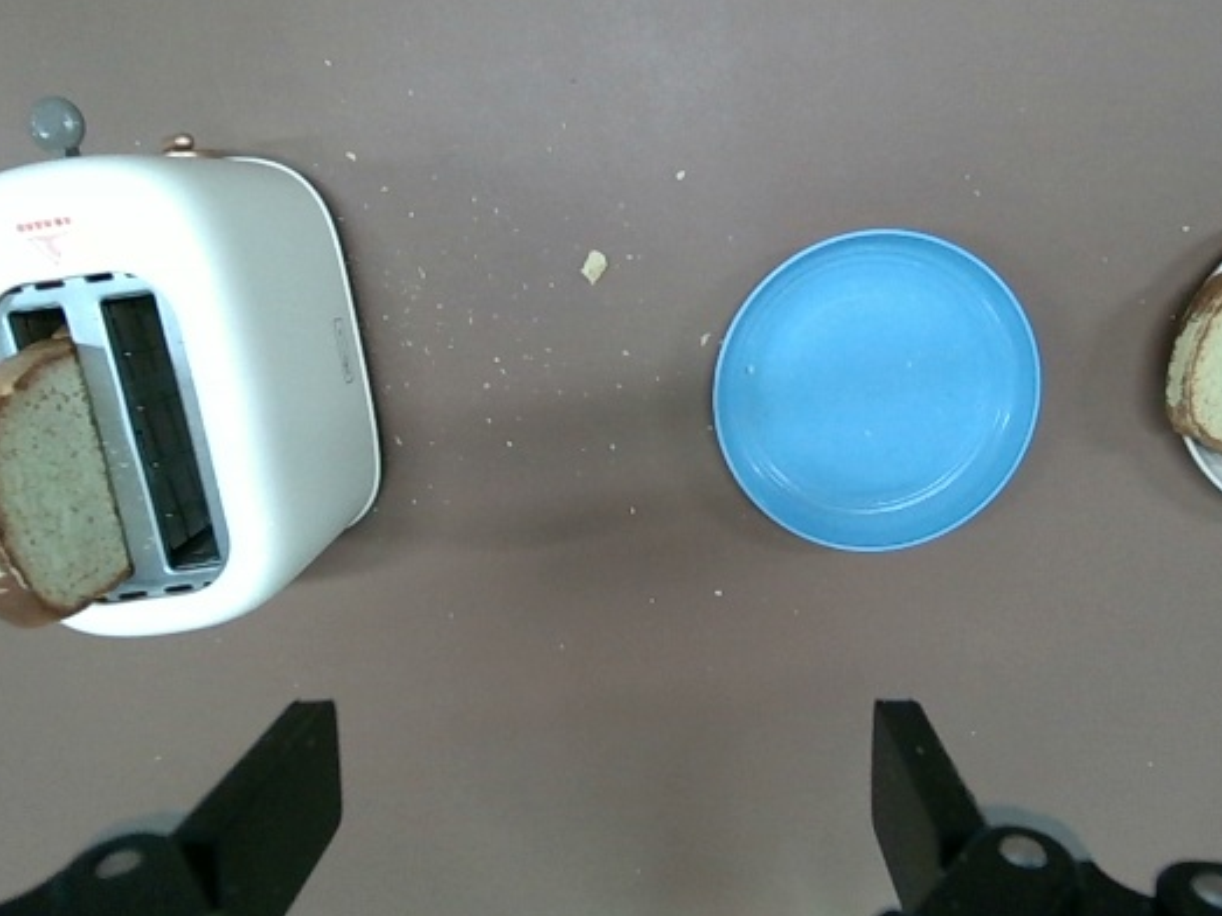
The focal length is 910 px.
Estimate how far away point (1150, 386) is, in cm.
57.2
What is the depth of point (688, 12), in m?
0.53
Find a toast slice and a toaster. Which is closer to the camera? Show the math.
Toast slice: pixel (17, 466), depth ≈ 35.3 cm
Toaster: pixel (188, 267), depth ≈ 39.3 cm
Compare the depths: 35.3 < 39.3
Closer to the camera: toast slice
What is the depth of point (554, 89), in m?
0.53
